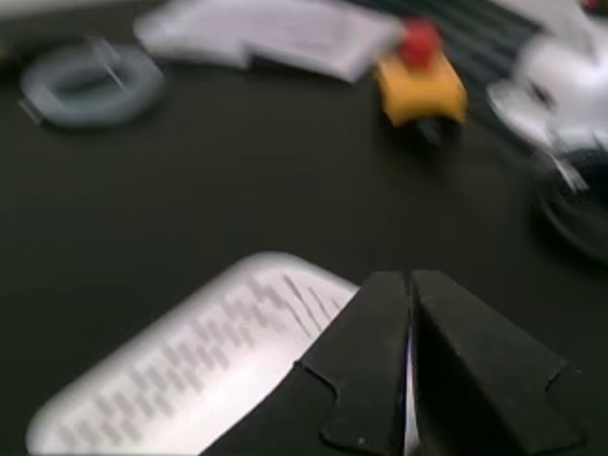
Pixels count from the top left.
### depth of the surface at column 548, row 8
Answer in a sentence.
It's roughly 146.8 cm from the lens.

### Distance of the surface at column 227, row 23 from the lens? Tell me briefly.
Looks like 92.3 cm.

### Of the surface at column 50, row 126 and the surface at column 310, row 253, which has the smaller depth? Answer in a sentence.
The closer one is the surface at column 310, row 253.

